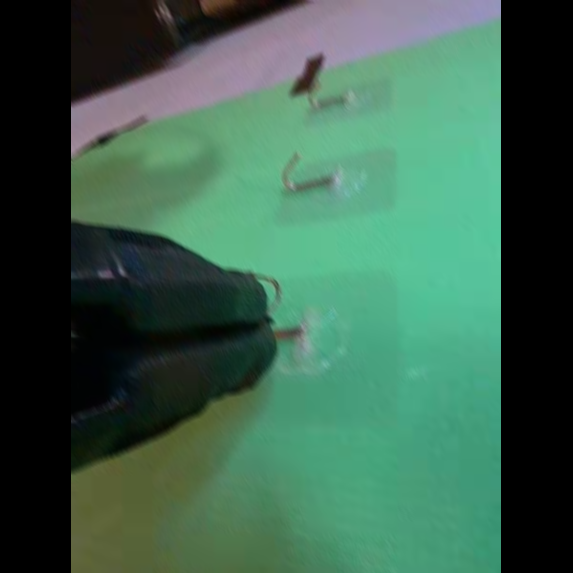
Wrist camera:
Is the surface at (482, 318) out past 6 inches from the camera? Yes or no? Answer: no
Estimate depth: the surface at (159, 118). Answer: 15.2 inches
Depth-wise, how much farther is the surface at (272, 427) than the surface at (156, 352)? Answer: 1.4 inches
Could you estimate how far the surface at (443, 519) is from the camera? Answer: 2.9 inches
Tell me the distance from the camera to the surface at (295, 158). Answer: 8.0 inches
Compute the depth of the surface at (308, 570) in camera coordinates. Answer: 2.9 inches
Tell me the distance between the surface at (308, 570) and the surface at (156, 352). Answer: 2.1 inches
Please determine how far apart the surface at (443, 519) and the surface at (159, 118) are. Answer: 16.0 inches
